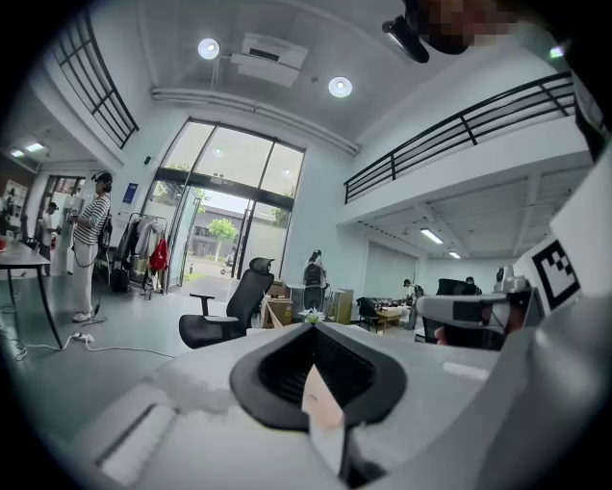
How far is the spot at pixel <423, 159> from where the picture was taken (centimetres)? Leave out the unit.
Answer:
172
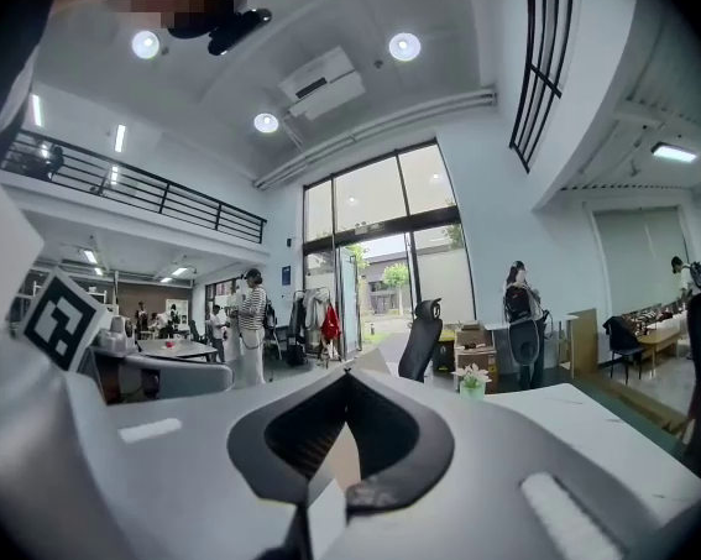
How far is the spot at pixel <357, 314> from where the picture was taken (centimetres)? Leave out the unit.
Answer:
397
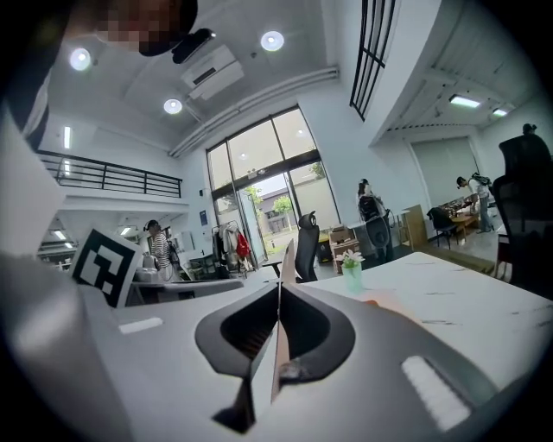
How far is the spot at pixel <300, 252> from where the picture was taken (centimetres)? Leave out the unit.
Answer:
137
